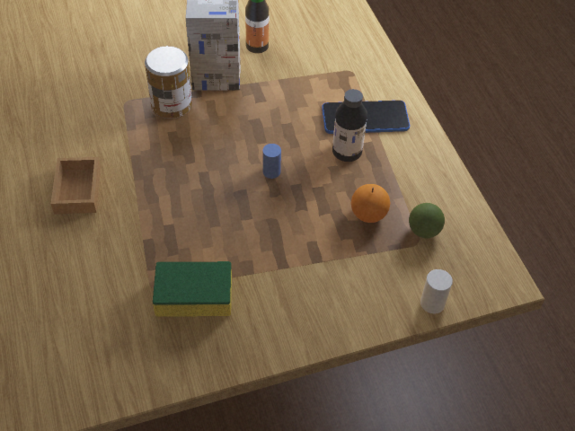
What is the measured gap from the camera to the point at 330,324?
1.25 m

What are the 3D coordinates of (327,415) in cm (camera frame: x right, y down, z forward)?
(8.6, 43.0, 181.0)

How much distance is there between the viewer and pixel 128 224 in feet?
4.45

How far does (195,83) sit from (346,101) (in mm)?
322

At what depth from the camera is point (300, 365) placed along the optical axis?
1208mm

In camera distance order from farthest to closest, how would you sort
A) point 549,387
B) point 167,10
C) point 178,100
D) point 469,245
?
point 549,387 > point 167,10 > point 178,100 > point 469,245

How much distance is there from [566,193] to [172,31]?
3.772 feet

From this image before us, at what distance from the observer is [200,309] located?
4.054ft

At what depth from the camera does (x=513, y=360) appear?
190.1cm

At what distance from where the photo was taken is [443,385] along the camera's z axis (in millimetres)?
1859

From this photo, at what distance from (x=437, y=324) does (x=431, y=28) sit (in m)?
1.56

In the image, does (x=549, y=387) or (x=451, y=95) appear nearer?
(x=549, y=387)

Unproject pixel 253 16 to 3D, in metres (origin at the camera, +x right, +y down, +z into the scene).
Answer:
(-0.062, -0.366, 1.545)

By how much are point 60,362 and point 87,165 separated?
362 mm

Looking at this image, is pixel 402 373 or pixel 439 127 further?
pixel 402 373

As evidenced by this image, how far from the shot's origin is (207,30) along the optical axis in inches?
56.63

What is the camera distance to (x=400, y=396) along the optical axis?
6.038 feet
